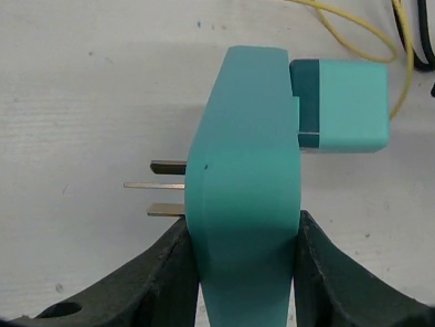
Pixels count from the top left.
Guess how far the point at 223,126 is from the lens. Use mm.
132
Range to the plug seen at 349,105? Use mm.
182
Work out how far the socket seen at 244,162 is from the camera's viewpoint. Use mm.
117
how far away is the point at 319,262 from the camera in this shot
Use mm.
95
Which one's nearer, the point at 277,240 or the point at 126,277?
point at 126,277
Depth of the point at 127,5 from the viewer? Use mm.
306
